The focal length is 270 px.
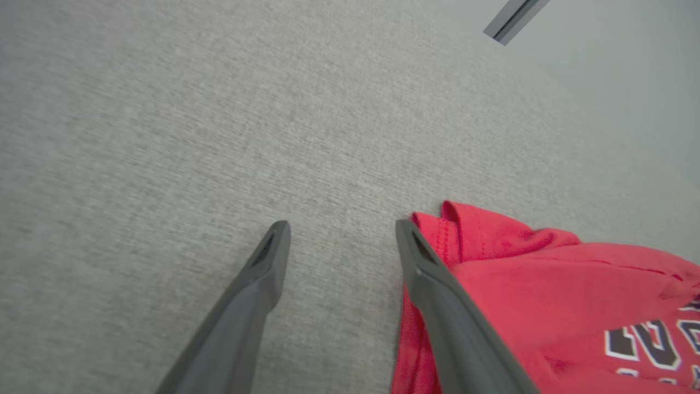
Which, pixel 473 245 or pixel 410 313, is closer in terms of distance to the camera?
pixel 410 313

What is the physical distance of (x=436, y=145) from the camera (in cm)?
16.6

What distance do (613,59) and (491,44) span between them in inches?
21.67

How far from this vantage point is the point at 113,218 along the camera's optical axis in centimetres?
9.6

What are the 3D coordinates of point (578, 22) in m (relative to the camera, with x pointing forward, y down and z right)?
(0.524, -0.389, 0.476)

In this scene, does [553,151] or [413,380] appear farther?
[553,151]

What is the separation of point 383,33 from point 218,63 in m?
0.129

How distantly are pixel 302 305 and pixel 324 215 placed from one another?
0.130 ft

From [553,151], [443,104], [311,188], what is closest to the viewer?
[311,188]

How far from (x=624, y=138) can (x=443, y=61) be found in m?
0.284

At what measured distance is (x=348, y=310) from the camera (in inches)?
4.42

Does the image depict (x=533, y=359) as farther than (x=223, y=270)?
Yes

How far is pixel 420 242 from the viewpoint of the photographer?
0.090m

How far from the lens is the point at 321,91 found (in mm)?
151

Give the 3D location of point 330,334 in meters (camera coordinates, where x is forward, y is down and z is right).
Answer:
(0.107, 0.050, -0.008)

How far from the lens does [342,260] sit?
0.388ft

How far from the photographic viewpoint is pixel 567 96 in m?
0.296

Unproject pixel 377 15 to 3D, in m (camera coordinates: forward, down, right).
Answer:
(0.211, -0.156, 0.022)

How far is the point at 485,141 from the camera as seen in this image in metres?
0.186

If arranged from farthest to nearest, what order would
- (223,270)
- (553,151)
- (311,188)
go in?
(553,151)
(311,188)
(223,270)

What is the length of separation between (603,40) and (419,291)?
2.619 ft

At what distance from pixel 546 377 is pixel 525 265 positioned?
0.181 feet

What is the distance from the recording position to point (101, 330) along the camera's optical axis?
0.085m
